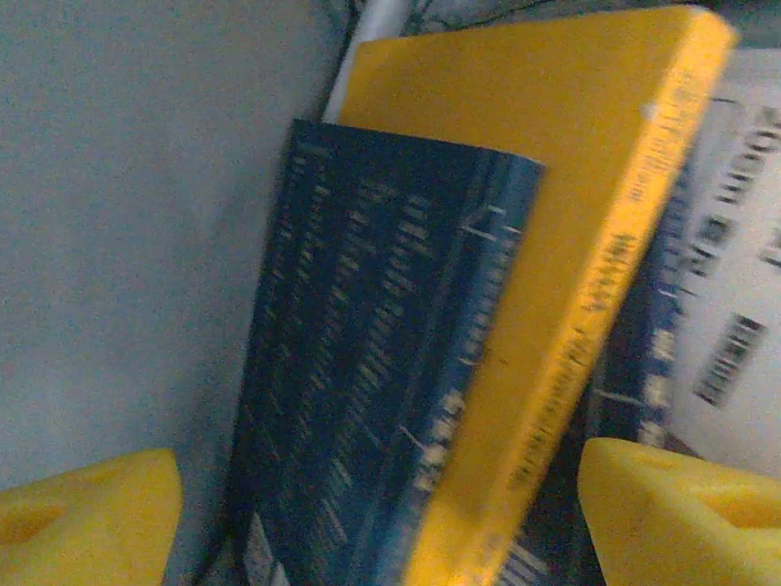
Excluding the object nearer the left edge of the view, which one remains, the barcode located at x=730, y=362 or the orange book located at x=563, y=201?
The barcode
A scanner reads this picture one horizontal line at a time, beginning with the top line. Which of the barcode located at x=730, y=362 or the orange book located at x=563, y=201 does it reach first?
The orange book
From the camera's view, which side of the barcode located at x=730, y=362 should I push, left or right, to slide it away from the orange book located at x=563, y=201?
Left
